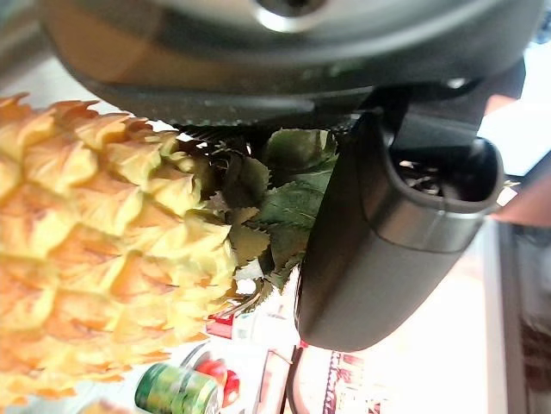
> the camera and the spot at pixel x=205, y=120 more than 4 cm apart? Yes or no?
yes
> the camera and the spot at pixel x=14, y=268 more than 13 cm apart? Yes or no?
no
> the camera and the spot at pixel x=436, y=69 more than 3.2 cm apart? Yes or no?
yes
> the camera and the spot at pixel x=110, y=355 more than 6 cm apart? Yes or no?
yes
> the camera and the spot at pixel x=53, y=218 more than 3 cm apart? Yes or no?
yes
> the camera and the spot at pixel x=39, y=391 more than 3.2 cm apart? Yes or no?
yes
